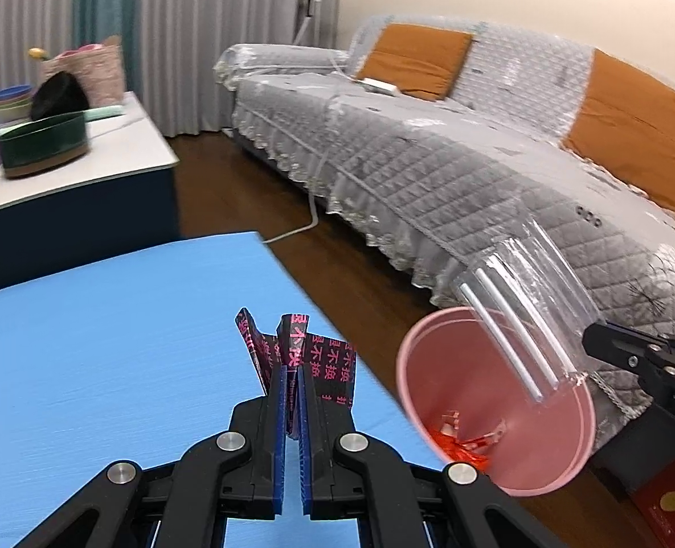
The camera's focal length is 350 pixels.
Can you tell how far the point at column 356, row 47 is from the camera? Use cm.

167.5 cm.

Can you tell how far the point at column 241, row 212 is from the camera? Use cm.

116.9 cm.

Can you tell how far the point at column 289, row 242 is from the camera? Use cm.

104.2 cm.

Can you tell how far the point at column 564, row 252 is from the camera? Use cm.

49.3 cm.

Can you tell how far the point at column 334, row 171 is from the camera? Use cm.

99.4 cm.

